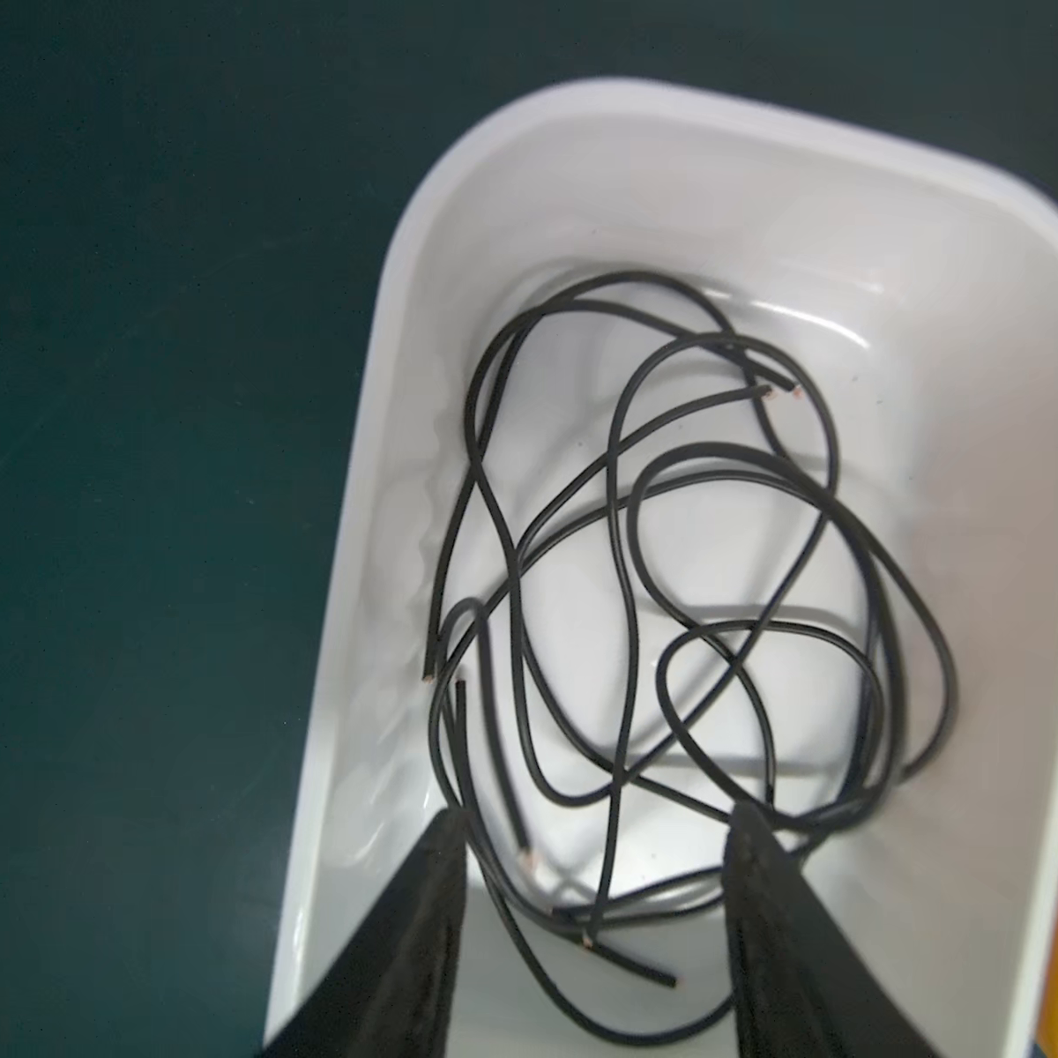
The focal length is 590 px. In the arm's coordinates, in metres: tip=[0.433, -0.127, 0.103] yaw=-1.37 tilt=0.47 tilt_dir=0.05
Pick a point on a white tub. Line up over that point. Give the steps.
White tub: at (992, 276)
Spot straight below the gripper: (563, 683)
Error right in the picture ≈ 0.098 m
Error up in the picture ≈ 0.102 m
Picture right, in the arm's axes = (cos(yaw), sin(yaw)) = (cos(-1.37), sin(-1.37)) = (0.199, -0.980)
Picture up, in the arm's axes = (-sin(yaw), cos(yaw)) = (0.980, 0.199)
Move = error right · picture right + error up · picture up = 0.098 · (0.199, -0.980) + 0.102 · (0.980, 0.199) = (0.119, -0.076) m
Goal = tip + move = (0.433, -0.127) + (0.119, -0.076) = (0.552, -0.203) m
Distance to move = √(0.119² + (-0.076)²) = 0.141 m
Lined up already (within 0.02 m)? 0.141 ≥ 0.02, so no
